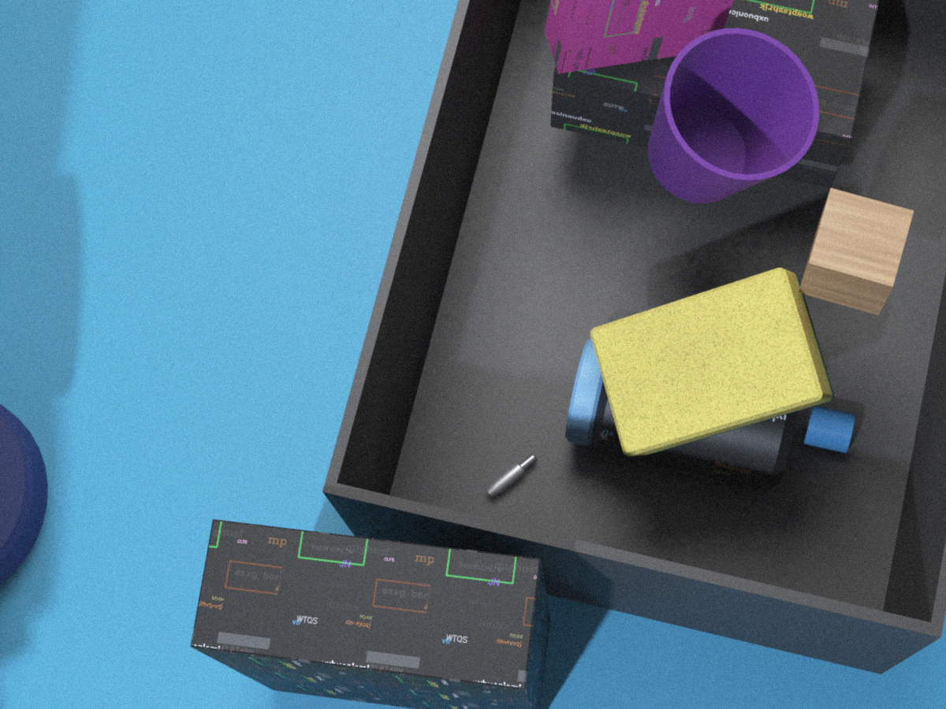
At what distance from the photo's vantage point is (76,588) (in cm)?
100.1

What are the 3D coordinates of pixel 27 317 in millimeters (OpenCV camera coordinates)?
(-273, -23, 1050)

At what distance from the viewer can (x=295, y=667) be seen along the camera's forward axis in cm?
80.5

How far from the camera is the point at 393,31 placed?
1.089 m

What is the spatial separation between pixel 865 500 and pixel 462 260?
0.277 meters

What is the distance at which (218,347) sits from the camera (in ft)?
3.403

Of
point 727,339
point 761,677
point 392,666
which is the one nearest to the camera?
point 392,666

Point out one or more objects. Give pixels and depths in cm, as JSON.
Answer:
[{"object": "cap", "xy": [828, 428], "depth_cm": 97.3}, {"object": "cube", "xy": [856, 251], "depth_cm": 85.8}]

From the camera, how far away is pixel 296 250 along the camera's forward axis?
41.39 inches

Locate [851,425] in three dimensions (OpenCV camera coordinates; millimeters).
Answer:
(215, 40, 972)

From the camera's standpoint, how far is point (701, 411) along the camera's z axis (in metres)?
0.894

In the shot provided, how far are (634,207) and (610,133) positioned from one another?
60mm

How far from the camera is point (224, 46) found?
3.587 feet

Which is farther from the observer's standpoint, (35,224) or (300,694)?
(35,224)

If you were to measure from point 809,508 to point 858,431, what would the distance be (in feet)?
0.179

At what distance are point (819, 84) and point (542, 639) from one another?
340mm

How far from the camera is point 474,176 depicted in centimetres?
105.4

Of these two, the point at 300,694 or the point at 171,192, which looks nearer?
the point at 300,694
